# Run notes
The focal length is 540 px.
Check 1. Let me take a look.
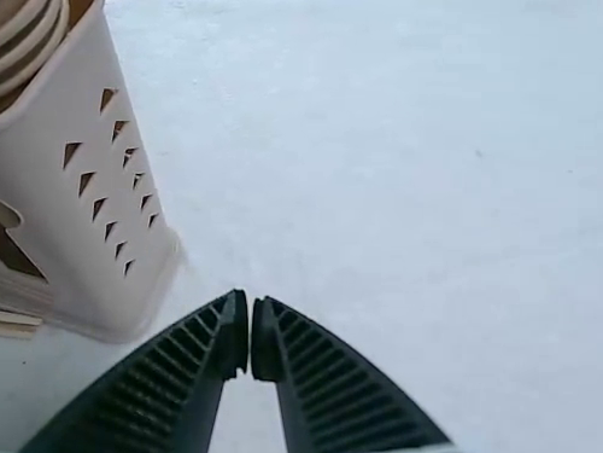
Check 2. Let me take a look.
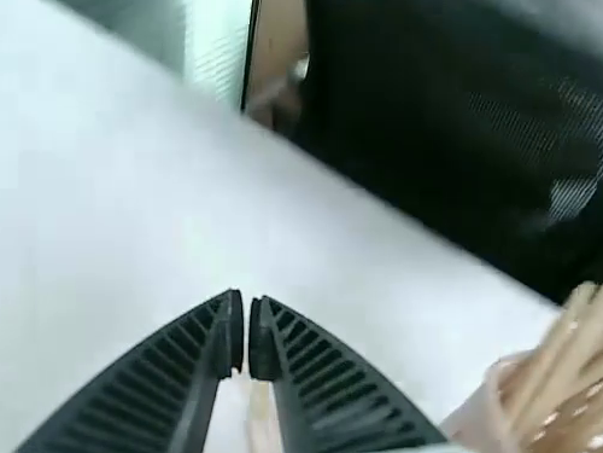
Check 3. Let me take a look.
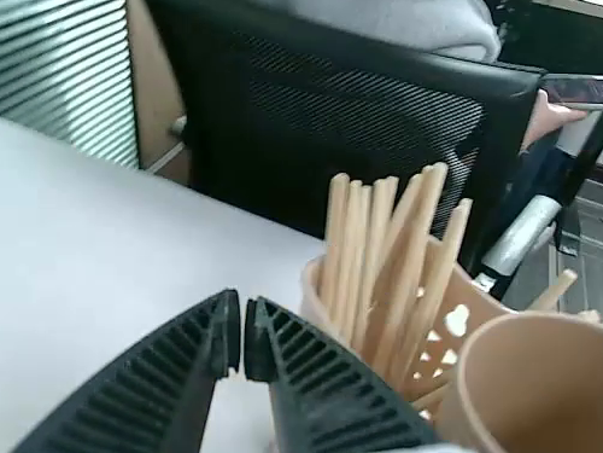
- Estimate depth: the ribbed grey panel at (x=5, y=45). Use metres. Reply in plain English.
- The distance from the camera to the ribbed grey panel at (x=5, y=45) is 0.867 m.
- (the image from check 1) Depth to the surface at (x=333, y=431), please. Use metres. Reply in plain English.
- From the lens, the surface at (x=333, y=431) is about 0.089 m away.
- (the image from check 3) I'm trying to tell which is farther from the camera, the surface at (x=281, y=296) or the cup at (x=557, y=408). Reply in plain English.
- Checking the surface at (x=281, y=296) against the cup at (x=557, y=408), the farther from the camera turns out to be the surface at (x=281, y=296).
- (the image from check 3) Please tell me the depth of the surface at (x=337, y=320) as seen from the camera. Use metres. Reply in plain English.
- The distance between the lens and the surface at (x=337, y=320) is 0.228 m.
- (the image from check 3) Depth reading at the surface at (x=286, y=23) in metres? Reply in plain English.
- Seen from the camera, the surface at (x=286, y=23) lies at a depth of 0.452 m.
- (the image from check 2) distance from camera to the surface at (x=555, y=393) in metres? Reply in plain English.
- Seen from the camera, the surface at (x=555, y=393) lies at a depth of 0.202 m.
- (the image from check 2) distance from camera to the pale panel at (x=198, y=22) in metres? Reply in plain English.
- The camera sees the pale panel at (x=198, y=22) at a depth of 0.986 m.
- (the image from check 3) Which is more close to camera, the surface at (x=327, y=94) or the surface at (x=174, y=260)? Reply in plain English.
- For the surface at (x=327, y=94) versus the surface at (x=174, y=260), closer to the camera is the surface at (x=174, y=260).
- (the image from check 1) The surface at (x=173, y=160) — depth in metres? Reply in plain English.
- The range from the camera to the surface at (x=173, y=160) is 0.337 m.
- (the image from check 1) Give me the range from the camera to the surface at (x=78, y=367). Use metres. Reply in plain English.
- The depth of the surface at (x=78, y=367) is 0.266 m.
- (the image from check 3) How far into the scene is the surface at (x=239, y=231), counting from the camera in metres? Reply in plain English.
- In camera coordinates, the surface at (x=239, y=231) has a depth of 0.471 m.
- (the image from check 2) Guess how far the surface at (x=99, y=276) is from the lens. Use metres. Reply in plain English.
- The surface at (x=99, y=276) lies at roughly 0.351 m from the camera.
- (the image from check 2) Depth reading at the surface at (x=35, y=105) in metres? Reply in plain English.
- The distance from the camera to the surface at (x=35, y=105) comes out to 0.442 m.
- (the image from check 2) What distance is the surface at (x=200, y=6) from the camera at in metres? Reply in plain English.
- The depth of the surface at (x=200, y=6) is 0.968 m.
